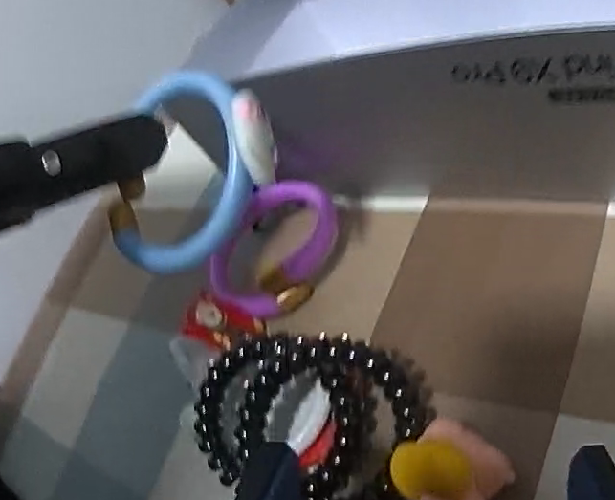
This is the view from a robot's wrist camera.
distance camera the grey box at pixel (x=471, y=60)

0.137 meters

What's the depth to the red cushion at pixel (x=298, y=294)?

No red cushion in view

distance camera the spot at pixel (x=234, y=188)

0.157 meters

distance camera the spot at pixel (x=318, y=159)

0.208 meters

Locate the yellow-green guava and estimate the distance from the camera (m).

Not visible

